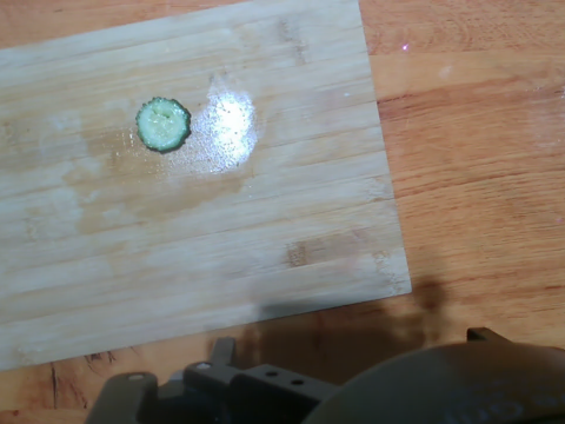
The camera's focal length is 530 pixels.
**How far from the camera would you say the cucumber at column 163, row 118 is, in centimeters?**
About 39.4 cm from the camera.

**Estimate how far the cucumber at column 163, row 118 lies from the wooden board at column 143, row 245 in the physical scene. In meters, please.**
Just about 0.098 m.

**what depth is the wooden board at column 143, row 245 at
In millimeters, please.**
That's 411 mm.

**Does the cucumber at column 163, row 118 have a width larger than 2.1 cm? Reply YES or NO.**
YES

